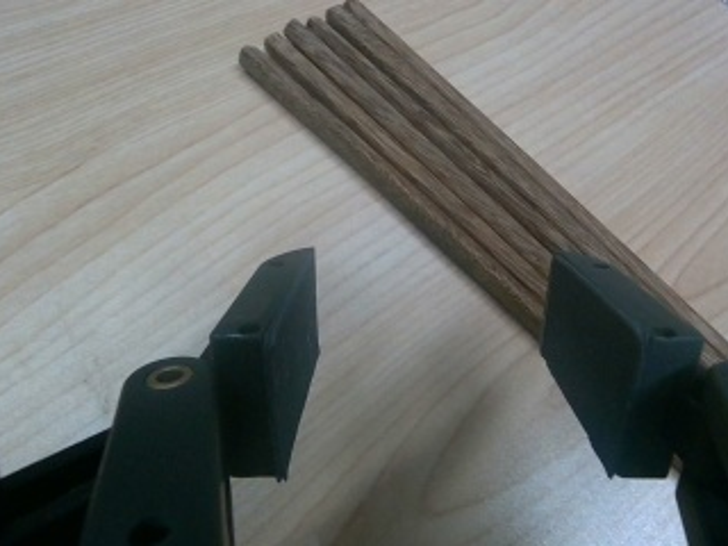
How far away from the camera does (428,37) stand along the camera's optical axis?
0.590 feet

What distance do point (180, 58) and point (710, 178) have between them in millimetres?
180

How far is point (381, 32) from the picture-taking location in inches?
6.75

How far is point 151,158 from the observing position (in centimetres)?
15.1

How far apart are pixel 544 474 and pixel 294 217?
0.093 meters

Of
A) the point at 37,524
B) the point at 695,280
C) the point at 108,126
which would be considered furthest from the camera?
the point at 108,126

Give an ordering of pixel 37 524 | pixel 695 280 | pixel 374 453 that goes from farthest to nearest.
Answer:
pixel 695 280
pixel 374 453
pixel 37 524

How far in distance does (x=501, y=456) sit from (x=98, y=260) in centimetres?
11.4

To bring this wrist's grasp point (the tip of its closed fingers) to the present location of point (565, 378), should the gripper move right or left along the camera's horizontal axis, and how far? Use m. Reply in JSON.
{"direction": "right", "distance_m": 0.022}

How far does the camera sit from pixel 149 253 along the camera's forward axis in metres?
0.136

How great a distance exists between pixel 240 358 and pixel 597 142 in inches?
5.52

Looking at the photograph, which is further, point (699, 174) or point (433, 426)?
point (699, 174)

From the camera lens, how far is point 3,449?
0.112m

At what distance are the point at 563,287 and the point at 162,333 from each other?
0.311ft

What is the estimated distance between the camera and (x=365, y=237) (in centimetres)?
13.9

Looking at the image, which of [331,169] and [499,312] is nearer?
[499,312]

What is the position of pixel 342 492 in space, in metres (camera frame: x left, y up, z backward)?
(0.005, -0.049, -0.109)

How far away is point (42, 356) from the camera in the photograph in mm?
122

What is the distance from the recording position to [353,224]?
14.1cm

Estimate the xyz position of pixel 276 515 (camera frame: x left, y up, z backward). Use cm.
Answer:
(1.9, -5.2, -10.7)

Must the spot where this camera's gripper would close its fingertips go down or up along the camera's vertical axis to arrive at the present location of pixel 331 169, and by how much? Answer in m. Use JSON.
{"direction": "up", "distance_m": 0.039}

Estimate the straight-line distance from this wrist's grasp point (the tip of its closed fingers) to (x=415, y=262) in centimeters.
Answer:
2.5

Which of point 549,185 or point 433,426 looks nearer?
point 433,426

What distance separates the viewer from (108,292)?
130 millimetres

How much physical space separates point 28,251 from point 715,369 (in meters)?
0.156

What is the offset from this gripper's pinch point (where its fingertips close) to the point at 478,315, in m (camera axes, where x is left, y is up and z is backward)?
(-0.015, -0.004, -0.017)

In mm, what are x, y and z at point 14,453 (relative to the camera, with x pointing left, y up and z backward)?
(77, -40, -112)
